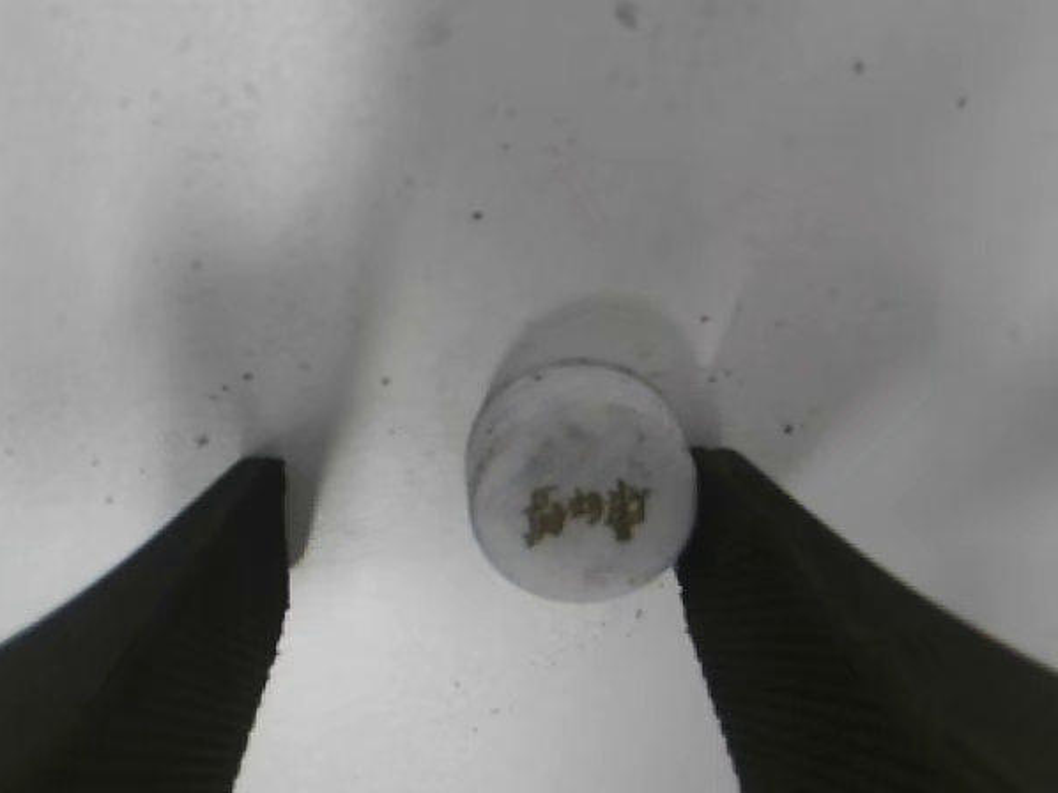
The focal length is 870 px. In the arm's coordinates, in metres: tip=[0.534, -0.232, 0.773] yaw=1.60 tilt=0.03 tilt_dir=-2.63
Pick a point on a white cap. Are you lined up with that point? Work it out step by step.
White cap: pixel (581, 484)
Going straight down, the gripper lands at: (487, 517)
Error right in the picture: about 0.011 m
Error up in the picture: about 0.013 m
Picture right, in the arm's axes = (cos(yaw), sin(yaw)) = (cos(1.60), sin(1.60)) = (-0.029, 1.000)
Picture up, in the arm's axes = (-sin(yaw), cos(yaw)) = (-1.000, -0.029)
Move = error right * picture right + error up * picture up = 0.011 * (-0.029, 1.000) + 0.013 * (-1.000, -0.029) = (-0.013, 0.011) m
Target = tip + move = (0.534, -0.232) + (-0.013, 0.011) = (0.521, -0.221) m
Distance to move = sqrt((-0.013)^2 + 0.011^2) = 0.017 m
Lined up (within 0.02 m)? 0.017 < 0.02, so yes
